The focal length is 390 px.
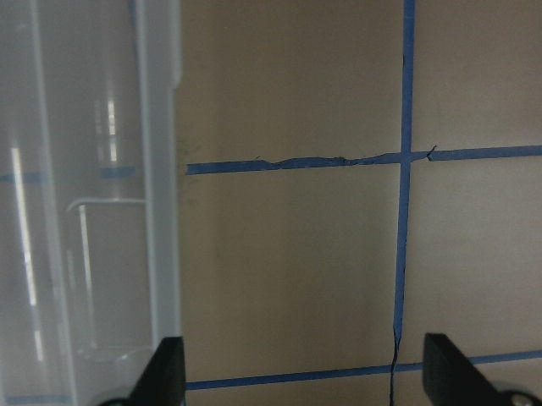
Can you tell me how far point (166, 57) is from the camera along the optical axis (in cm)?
34.3

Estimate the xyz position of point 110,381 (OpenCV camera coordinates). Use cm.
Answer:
(-17.5, 19.3, 42.2)

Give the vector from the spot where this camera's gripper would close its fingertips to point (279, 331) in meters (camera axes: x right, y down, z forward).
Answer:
(-0.004, 0.081, 0.262)

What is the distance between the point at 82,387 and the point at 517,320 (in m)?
0.483

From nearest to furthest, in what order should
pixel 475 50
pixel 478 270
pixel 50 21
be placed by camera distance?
1. pixel 50 21
2. pixel 475 50
3. pixel 478 270

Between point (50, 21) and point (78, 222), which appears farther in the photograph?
point (78, 222)

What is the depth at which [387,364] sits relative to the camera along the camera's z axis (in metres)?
0.441

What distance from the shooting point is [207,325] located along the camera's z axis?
1.357 ft

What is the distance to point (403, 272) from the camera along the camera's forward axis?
0.414 meters

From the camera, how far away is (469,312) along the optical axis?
431 mm

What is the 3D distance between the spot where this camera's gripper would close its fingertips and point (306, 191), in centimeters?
23.5

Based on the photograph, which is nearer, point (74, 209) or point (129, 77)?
point (129, 77)

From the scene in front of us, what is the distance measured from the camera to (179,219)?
38.2 cm

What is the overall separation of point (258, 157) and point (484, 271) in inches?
10.63

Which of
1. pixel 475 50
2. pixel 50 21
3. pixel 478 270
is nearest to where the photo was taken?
pixel 50 21

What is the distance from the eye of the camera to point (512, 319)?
43.7 centimetres

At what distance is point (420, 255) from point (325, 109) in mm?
181

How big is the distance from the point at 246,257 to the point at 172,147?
0.130m

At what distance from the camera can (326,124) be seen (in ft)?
1.207

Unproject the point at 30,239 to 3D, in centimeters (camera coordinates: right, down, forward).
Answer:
(-23.3, 3.5, 37.6)

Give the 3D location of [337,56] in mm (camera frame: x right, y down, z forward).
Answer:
(58, -132, 353)

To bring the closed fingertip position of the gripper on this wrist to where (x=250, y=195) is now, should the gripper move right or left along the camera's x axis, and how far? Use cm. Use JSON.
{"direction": "left", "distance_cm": 3.4}

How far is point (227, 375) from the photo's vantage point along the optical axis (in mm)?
431

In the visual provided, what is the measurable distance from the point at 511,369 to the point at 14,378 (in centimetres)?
55.4

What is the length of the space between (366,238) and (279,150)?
4.98 inches

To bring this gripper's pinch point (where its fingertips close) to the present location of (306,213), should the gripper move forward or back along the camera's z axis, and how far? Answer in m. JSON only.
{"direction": "forward", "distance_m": 0.229}
